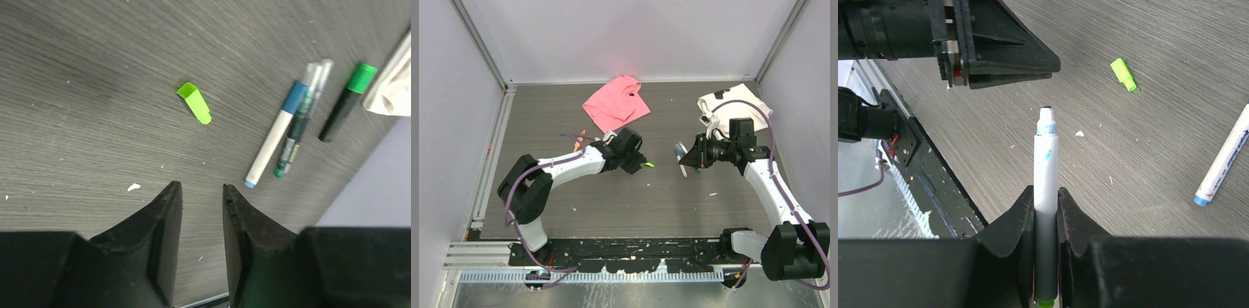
(1) I want to know how far the white pen at (1046, 161) is from the surface at (985, 130). Report lengths in centimeters.
Solution: 33.3
(2) Could you tell me how far apart the surface at (980, 34) and the surface at (945, 155) really are? Report lengths in centimeters.
Solution: 30.9
(3) Based on this photo, what's the distance between the surface at (891, 165) and the surface at (919, 21)? Report lengths in centimeters.
Solution: 46.7
(4) How far from the surface at (1178, 28) is the surface at (1038, 233)? Report lengths in centimeters.
Solution: 25.5
(5) What's the distance to the white pen at (1046, 161) from the camera position? Report lengths in centimeters.
Solution: 10.4
(6) For the surface at (891, 165) and the surface at (985, 130), how much farther from the camera is the first? Report lengths in centimeters.
Solution: 17.1
(7) what depth is the surface at (945, 155) at
Report lengths in centimeters.
Solution: 48.5
